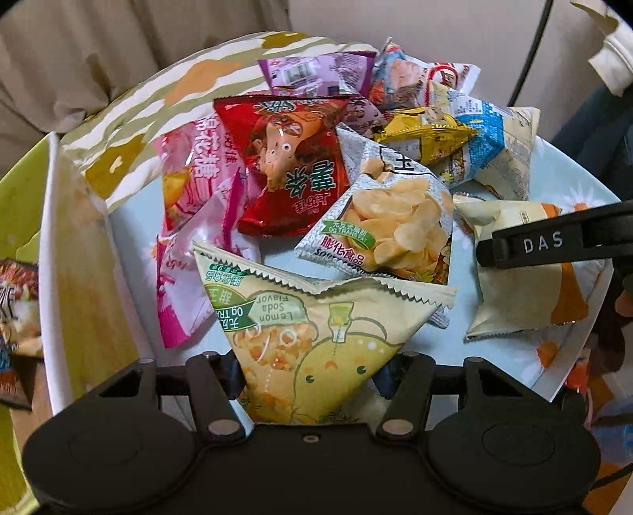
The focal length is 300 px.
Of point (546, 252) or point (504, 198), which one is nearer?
point (546, 252)

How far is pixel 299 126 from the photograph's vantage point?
17.5 centimetres

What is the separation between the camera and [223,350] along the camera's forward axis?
19.4 centimetres

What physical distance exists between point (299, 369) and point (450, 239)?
11.9 cm

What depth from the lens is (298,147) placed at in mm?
176

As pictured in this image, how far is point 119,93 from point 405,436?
1.405 metres

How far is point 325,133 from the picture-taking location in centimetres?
18.1

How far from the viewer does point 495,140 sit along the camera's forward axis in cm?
17.8

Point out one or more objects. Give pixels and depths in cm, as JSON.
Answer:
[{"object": "green lemon soda snack bag", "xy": [317, 333], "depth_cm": 10.7}, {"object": "pink bag", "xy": [190, 182], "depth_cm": 21.4}, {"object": "white bin wall", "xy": [67, 258], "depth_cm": 12.4}, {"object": "floral cushion", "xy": [166, 99], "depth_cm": 72.2}, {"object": "grey chips bag", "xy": [388, 222], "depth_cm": 14.8}, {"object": "red bag", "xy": [289, 166], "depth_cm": 18.1}]

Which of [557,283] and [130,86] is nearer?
[557,283]

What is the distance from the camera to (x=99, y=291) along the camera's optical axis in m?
0.151

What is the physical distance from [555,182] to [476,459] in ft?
0.938

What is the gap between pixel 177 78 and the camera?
75.2cm

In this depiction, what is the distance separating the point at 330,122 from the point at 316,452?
192 millimetres

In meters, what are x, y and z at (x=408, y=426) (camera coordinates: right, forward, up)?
(0.022, 0.060, -0.035)

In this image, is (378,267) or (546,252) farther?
(378,267)

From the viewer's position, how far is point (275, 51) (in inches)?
30.58

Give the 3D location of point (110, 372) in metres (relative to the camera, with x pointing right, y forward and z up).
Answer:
(-0.100, 0.116, -0.048)
